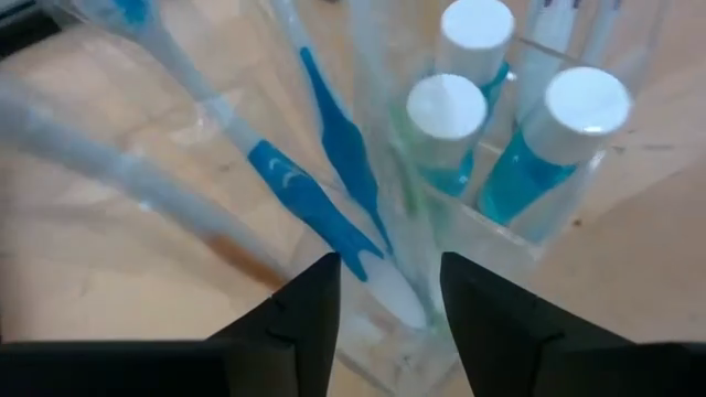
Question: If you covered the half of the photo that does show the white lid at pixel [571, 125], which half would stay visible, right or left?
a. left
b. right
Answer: a

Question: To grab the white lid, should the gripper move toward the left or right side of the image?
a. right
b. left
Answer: a

